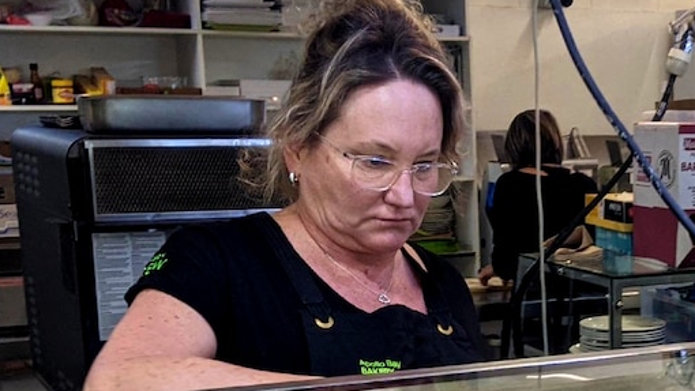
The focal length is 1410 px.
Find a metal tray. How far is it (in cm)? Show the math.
Location: (171, 115)
Opposite edges: (78, 112), (263, 117)
Size in pixels = √((263 - 78)² + (117 - 112)²) = 185 px
True size ≈ 46.4 cm
Distance = focal length · true size / size in pixels = 1410 · 46.4 / 185 = 353.6 cm
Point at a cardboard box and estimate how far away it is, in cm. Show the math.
Location: (686, 184)
Opposite edges: (661, 260), (694, 123)
Size in pixels = √((694 - 661)² + (260 - 123)²) = 141 px
True size ≈ 36.9 cm
Distance = focal length · true size / size in pixels = 1410 · 36.9 / 141 = 369.0 cm
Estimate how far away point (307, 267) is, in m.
2.69
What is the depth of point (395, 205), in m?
2.64
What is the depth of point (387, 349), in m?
2.65
